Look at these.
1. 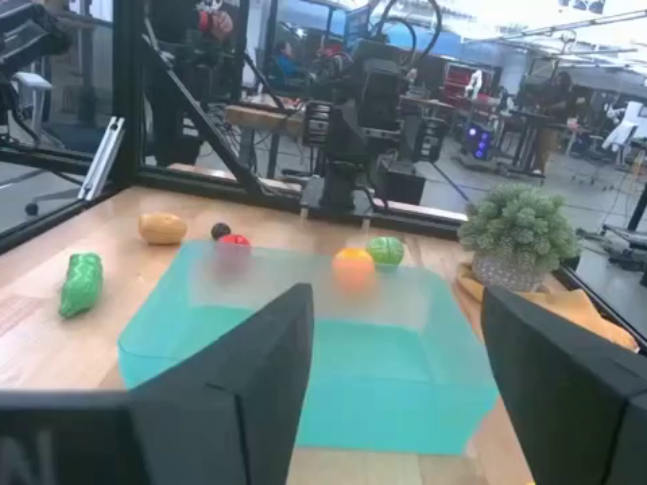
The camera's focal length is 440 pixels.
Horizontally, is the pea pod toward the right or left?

left

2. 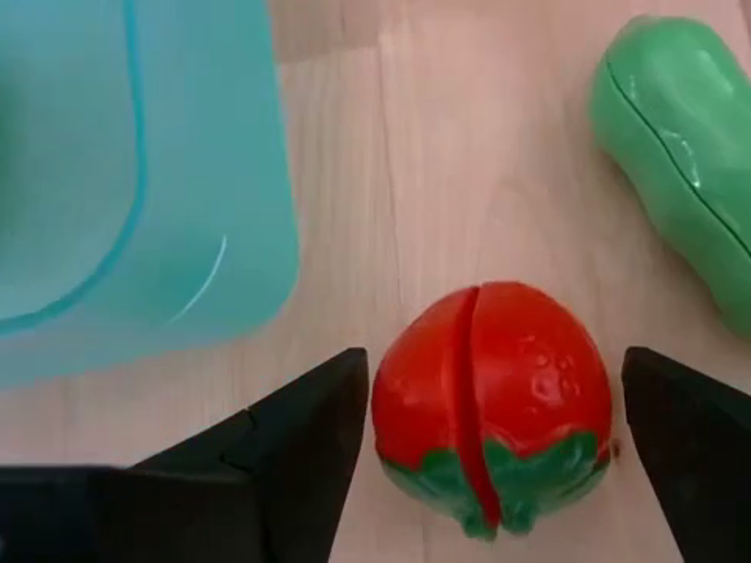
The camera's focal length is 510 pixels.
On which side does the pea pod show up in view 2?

right

